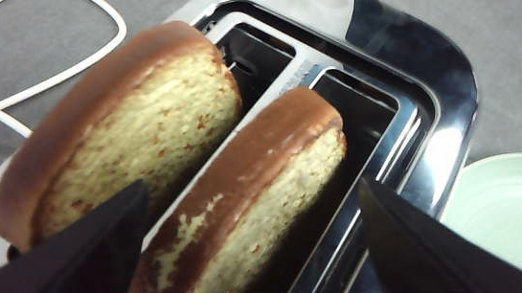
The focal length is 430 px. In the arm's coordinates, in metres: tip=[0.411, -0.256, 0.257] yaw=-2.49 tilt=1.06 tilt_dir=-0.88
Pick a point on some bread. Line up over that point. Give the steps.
Bread: at (248, 223)
Spot straight below the gripper: (259, 193)
Error right in the image ≈ -0.004 m
Error up in the image ≈ -0.006 m
Image right, in the arm's axes = (cos(yaw), sin(yaw)) = (cos(-2.49), sin(-2.49)) = (-0.795, -0.606)
Image up, in the arm's axes = (-sin(yaw), cos(yaw)) = (0.606, -0.795)
Move = error right · image right + error up · image up = -0.004 · (-0.795, -0.606) + (-0.006) · (0.606, -0.795) = (0.000, 0.007) m
Target = tip + move = (0.411, -0.256) + (0.000, 0.007) = (0.411, -0.249) m
Distance to move = √(0.000² + 0.007²) = 0.007 m
Lined up to begin with (within 0.02 m)? 0.007 < 0.02, so yes
